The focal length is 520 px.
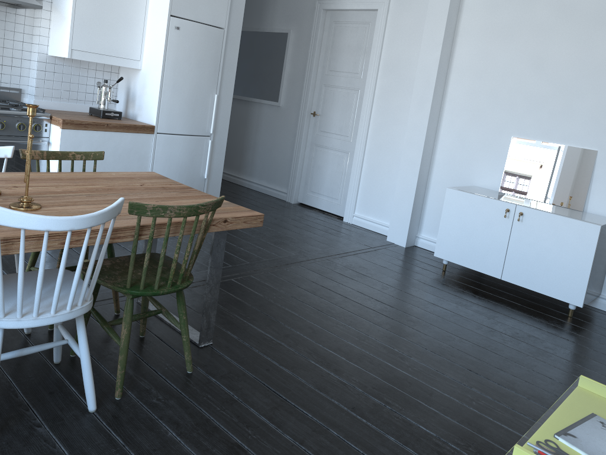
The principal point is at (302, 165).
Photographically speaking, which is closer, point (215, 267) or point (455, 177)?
point (215, 267)

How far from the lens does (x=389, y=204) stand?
18.1 ft

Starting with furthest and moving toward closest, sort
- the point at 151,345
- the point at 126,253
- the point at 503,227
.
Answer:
1. the point at 503,227
2. the point at 126,253
3. the point at 151,345

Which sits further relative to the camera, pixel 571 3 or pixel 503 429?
pixel 571 3

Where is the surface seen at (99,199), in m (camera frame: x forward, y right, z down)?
(2.38, -0.93, 0.16)

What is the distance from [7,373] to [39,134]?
87.8 inches

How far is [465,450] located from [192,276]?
4.42 feet

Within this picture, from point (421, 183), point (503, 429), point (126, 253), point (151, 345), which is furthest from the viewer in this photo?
point (421, 183)

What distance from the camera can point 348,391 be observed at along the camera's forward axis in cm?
241

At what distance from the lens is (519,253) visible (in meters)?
4.05

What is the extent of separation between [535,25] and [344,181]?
8.38 ft

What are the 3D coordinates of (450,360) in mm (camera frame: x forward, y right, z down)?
(2887, 818, 1080)

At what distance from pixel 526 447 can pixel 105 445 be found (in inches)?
316

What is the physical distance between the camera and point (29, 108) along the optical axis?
202 cm

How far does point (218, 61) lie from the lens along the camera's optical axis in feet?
15.7

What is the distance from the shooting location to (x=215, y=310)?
104 inches

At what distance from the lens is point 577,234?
3.78m

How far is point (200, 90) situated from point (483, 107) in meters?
2.60

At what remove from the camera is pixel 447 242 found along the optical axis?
4460 mm

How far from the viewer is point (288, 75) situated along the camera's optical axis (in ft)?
21.4

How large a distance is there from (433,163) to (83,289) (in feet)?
12.9

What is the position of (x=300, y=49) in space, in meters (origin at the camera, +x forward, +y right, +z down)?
(6.38, -0.03, -1.42)

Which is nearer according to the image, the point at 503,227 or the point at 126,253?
the point at 126,253
